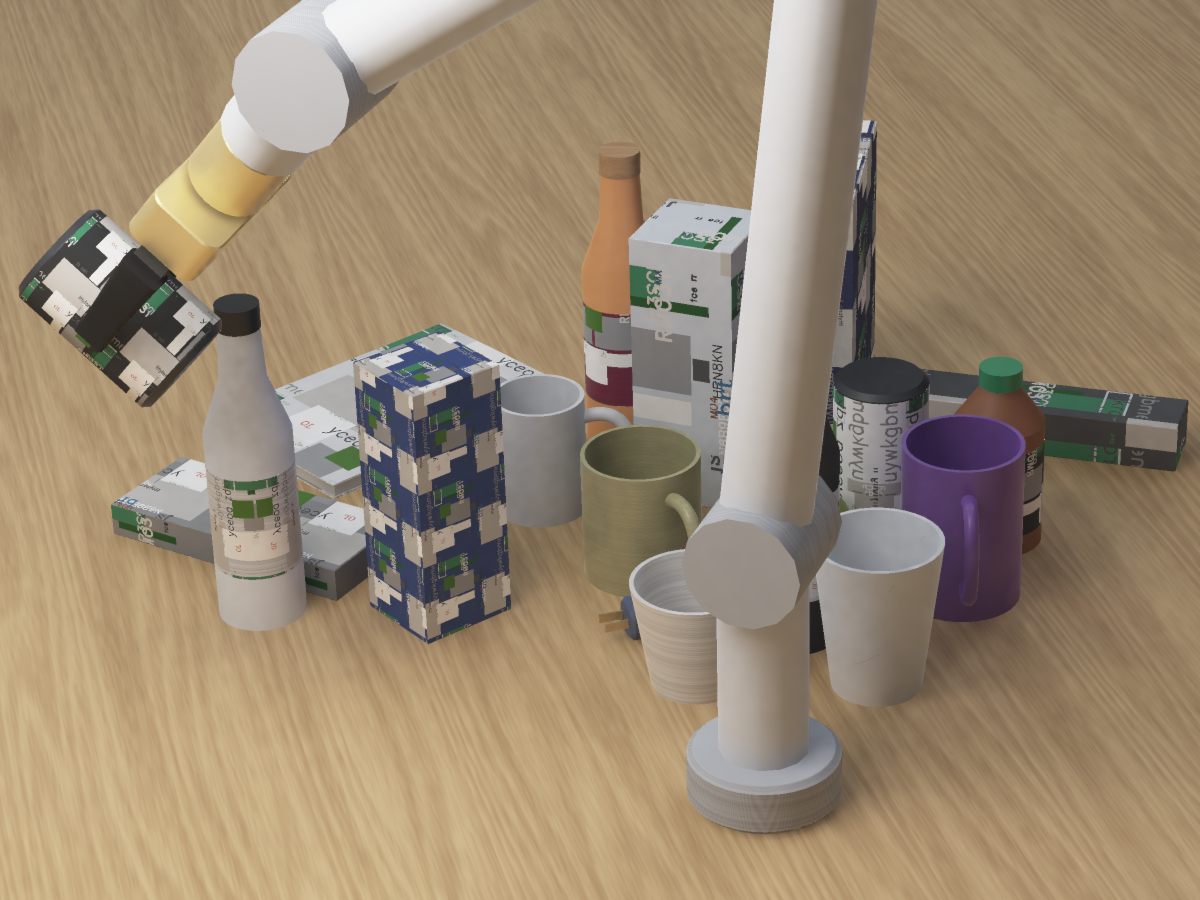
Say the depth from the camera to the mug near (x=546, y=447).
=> ~2.33 metres
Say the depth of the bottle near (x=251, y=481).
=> ~2.20 metres
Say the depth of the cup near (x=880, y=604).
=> ~2.10 metres
